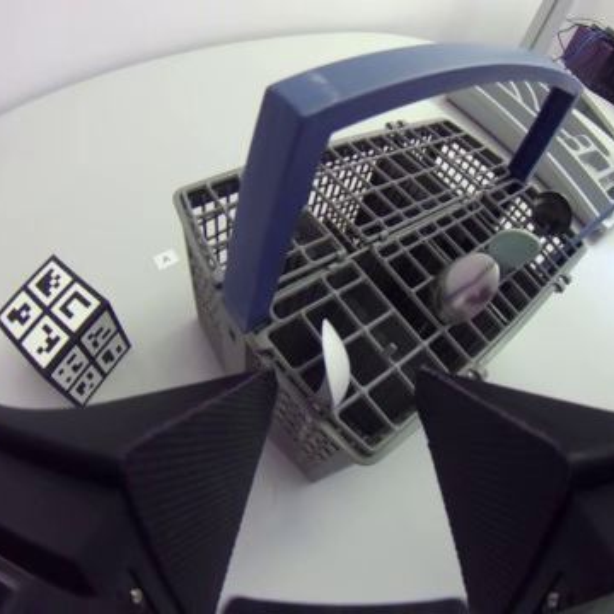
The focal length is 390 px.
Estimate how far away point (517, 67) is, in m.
0.118
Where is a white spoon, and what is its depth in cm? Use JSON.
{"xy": [333, 362], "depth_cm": 12.6}
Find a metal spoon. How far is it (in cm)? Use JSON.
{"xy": [469, 285], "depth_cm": 15.4}
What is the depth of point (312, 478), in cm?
20.9
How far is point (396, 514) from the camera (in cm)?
21.7
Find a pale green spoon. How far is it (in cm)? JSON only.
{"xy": [515, 251], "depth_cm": 18.5}
